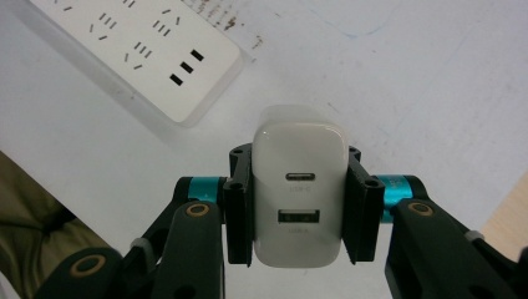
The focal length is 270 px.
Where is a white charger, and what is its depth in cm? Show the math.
Pixel: (299, 202)
Edges: (255, 190), (344, 190)
Apparent size = 344 - 255 = 89 px
Real size ~ 2.9 cm
Distance = focal length * real size / apparent size = 270 * 2.9 / 89 = 8.8 cm
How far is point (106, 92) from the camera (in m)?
0.262
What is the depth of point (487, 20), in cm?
26.4
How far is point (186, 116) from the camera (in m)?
0.231
